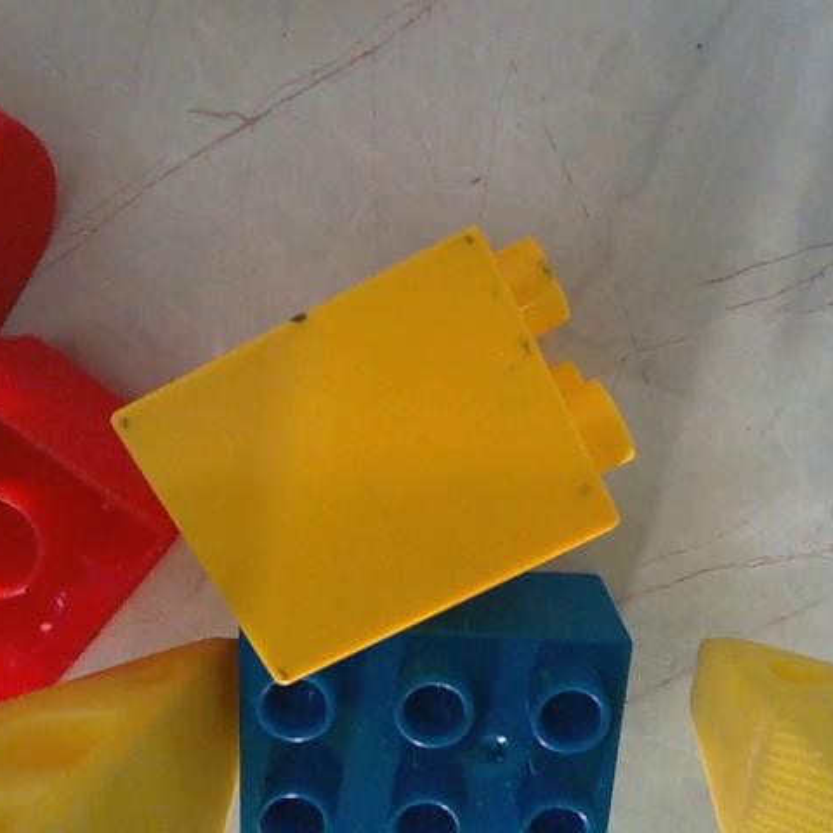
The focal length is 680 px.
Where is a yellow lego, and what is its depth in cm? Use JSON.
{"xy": [389, 455], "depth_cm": 6.3}
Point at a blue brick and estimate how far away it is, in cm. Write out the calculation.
Pixel: (478, 721)
Edge pixels: (242, 702), (623, 702)
Size in the image = 623 − 242 = 381 px
True size ≈ 4.6 cm
Depth = focal length × true size / size in the image = 680 × 4.6 / 381 = 8.2 cm
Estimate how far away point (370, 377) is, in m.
0.062
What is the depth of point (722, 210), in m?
0.090
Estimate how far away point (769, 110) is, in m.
0.088
